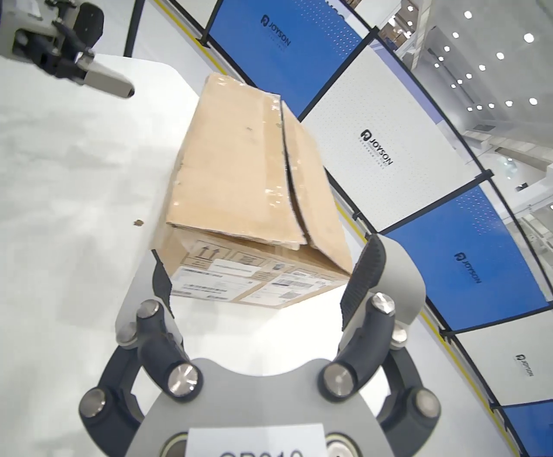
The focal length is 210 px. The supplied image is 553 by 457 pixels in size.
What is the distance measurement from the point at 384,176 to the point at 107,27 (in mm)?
2604

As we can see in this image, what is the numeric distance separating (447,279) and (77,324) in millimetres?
2789

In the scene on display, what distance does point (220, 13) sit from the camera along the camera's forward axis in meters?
2.006

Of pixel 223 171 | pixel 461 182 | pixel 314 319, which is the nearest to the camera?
pixel 223 171

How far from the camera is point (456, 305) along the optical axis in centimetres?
210.4

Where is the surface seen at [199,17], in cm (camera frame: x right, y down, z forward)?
(-75.0, -231.7, 207.2)

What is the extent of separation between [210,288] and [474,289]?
9.086ft

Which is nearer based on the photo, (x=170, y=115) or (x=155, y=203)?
(x=155, y=203)

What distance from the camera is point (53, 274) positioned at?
0.728ft

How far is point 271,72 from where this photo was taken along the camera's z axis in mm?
2078

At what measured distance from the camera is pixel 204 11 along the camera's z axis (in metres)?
2.020

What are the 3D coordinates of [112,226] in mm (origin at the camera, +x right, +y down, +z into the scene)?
(-214, -5, 282)

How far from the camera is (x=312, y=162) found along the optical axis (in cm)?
33.8

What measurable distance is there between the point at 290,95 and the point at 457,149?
1622 millimetres

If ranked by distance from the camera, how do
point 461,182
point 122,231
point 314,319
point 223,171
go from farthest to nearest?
point 461,182
point 314,319
point 122,231
point 223,171

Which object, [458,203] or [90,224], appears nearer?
[90,224]

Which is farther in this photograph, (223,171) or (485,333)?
(485,333)

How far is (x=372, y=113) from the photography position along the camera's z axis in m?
1.844

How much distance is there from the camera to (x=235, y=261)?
21.6 centimetres

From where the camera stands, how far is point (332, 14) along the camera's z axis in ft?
5.345

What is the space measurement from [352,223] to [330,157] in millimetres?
748

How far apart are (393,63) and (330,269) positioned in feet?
7.293

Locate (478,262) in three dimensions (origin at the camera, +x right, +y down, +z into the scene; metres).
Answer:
(2.001, 0.297, 1.851)
